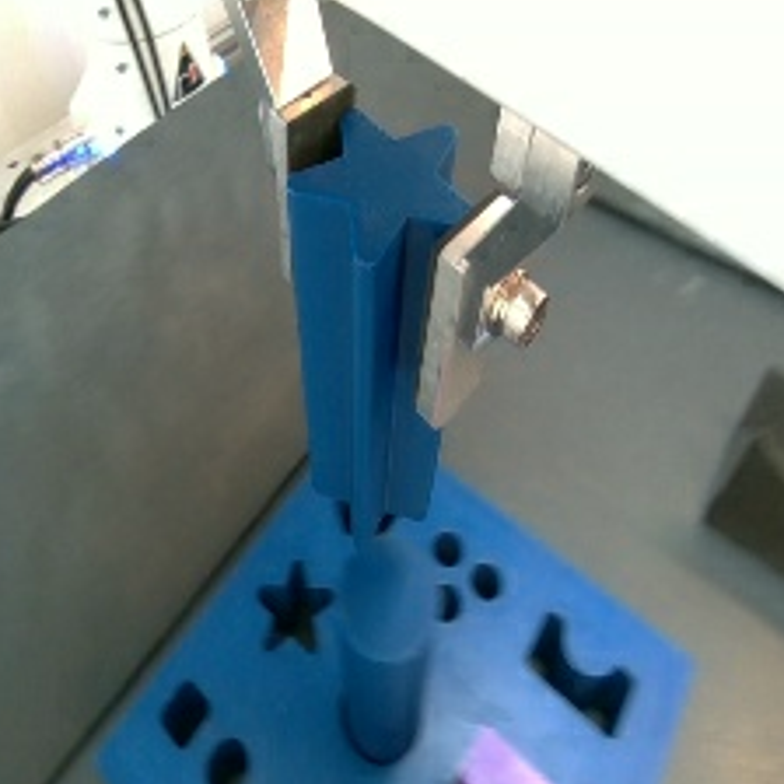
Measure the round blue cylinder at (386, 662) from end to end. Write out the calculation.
True span ~ 9.9 cm
Edge pixels: (386, 537), (386, 761)
Span in pixels = 761 - 537 = 224 px
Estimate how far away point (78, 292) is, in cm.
33.7
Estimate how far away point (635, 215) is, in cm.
54.7
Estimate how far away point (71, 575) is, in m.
0.330
